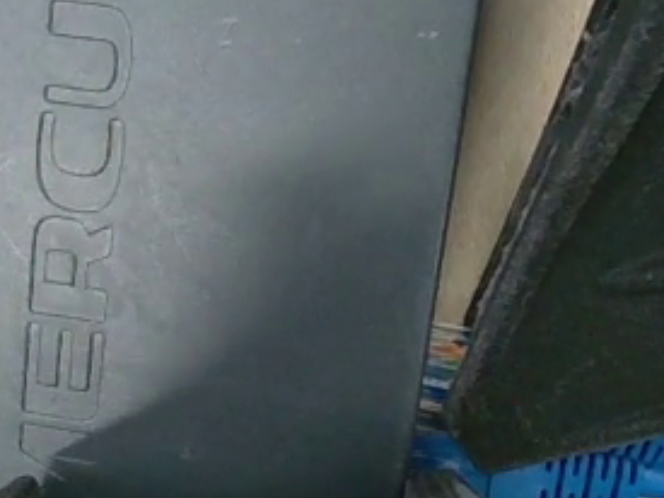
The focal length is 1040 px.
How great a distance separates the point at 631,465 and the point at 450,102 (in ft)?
0.205

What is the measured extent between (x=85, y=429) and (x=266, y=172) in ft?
0.145

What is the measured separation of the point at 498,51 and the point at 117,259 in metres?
0.063

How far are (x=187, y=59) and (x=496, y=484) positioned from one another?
7.6 centimetres

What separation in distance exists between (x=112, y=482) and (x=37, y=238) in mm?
36

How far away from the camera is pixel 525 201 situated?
13.4 cm

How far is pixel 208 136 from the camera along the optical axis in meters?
0.136

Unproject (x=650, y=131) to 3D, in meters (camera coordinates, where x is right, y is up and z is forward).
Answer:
(0.033, 0.012, 0.111)

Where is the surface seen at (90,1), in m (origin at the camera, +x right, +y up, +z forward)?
(-0.031, 0.032, 0.135)

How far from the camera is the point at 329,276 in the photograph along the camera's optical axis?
0.137m

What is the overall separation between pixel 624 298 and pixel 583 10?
4.9cm

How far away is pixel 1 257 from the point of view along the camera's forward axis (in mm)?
141

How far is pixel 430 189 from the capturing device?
133 mm

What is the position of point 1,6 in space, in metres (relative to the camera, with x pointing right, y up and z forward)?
(-0.043, 0.032, 0.136)

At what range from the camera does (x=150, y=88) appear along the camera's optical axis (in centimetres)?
13.6

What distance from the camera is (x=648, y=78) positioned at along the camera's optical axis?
100 millimetres

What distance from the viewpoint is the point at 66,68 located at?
0.447 ft

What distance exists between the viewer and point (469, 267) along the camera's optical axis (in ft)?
0.523
